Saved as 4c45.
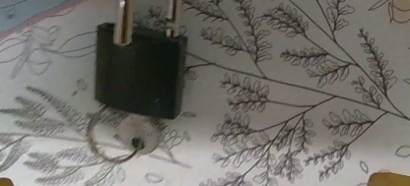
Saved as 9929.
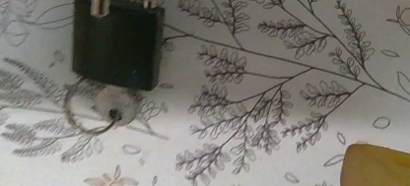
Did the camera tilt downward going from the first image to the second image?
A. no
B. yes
B
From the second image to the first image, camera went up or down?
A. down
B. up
B
